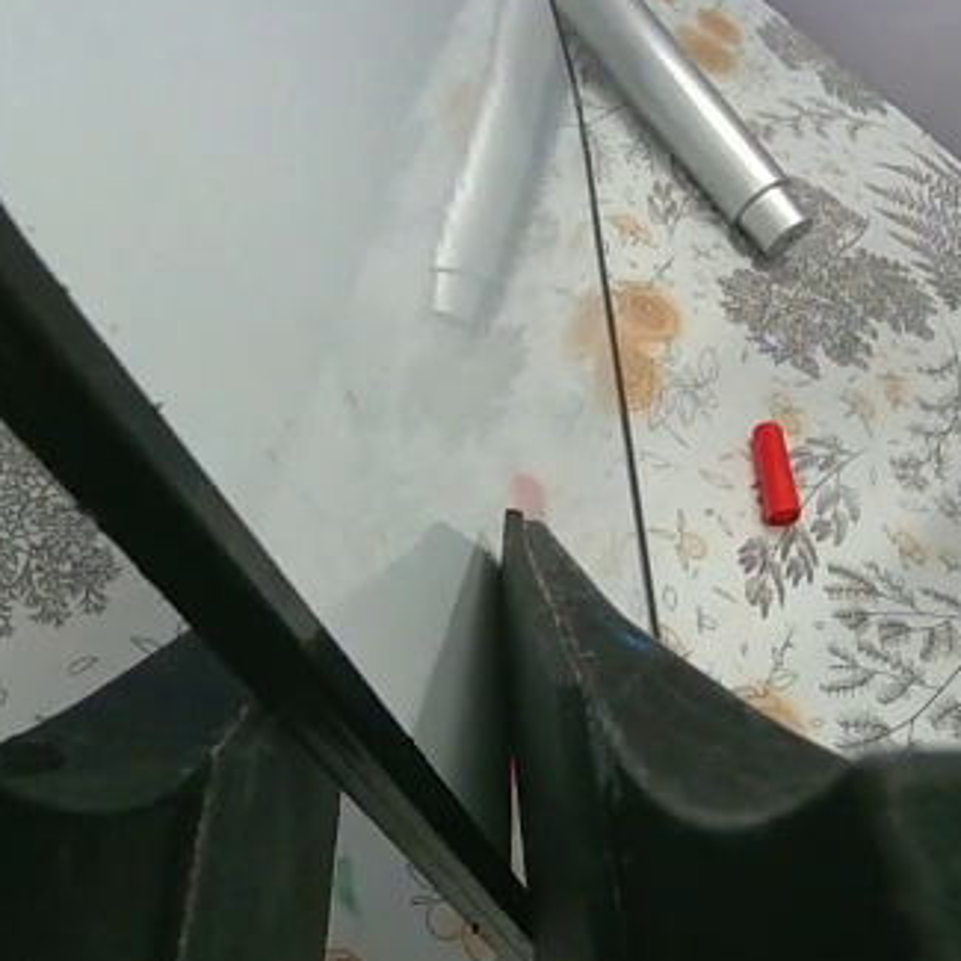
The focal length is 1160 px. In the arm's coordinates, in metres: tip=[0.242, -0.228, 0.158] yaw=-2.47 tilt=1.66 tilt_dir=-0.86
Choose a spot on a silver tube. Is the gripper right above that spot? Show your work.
Silver tube: at (601, 7)
Spot straight below the gripper: (171, 924)
Gap right in the image ≈ 0.117 m
Gap up in the image ≈ 0.418 m
Image right, in the arm's axes = (cos(yaw), sin(yaw)) = (cos(-2.47), sin(-2.47)) = (-0.783, -0.622)
Image up, in the arm's axes = (-sin(yaw), cos(yaw)) = (0.622, -0.783)
Move = gap right * image right + gap up * image up = 0.117 * (-0.783, -0.622) + 0.418 * (0.622, -0.783) = (0.168, -0.400) m
Target = tip + move = (0.242, -0.228) + (0.168, -0.400) = (0.410, -0.628) m
Length of the move = sqrt(0.168^2 + (-0.400)^2) = 0.434 m
Lined up (within 0.02 m)? 0.434 >= 0.02, so no
